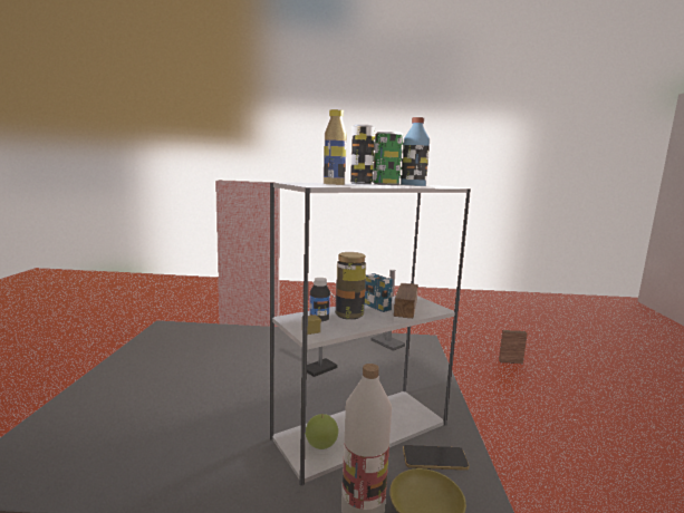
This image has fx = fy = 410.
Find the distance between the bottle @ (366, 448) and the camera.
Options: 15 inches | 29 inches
29 inches
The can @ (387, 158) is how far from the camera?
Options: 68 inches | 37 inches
37 inches
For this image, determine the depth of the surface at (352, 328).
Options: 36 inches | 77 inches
36 inches
